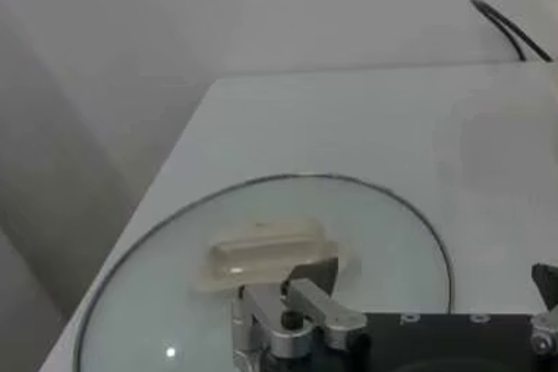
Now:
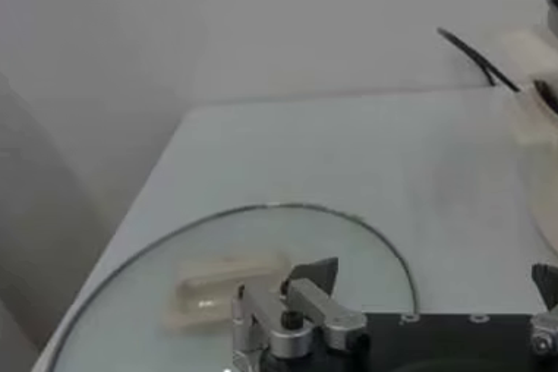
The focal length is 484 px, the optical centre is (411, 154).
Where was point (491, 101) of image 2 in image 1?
[526, 73]
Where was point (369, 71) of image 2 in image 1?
[398, 44]
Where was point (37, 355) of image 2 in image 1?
[65, 321]
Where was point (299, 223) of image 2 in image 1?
[328, 193]
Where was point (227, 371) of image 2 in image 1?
hidden
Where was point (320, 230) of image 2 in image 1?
[349, 201]
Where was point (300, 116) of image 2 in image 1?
[328, 89]
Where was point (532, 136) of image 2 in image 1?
out of view
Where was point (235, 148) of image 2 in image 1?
[262, 119]
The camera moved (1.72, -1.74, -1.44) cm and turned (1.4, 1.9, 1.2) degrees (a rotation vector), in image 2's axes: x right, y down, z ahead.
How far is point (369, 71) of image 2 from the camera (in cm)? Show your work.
Match in image 1: (398, 44)
Lens distortion: small
With the camera's turn undone = (398, 44) rotated by (-1.4, -1.9, -1.2) degrees = (380, 57)
Shift in y = 57 - 71 = -14 px
Pixels from centre = 57 - 154 = -97 px
Depth = (focal length * move down - pixels from centre * move ahead) / shift = (484 * (-1.74) - (-97) * (-1.44)) / (-14) = (-842.16 - 139.68) / (-14) = -981.84 / (-14) = 70.1 cm
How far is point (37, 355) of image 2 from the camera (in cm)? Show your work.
Match in image 1: (65, 321)
Lens distortion: small
With the camera's turn undone = (65, 321) rotated by (-1.4, -1.9, -1.2) degrees = (41, 346)
Shift in y = 346 - 355 = -9 px, too small to triangulate
Estimated depth: about 74.4 cm
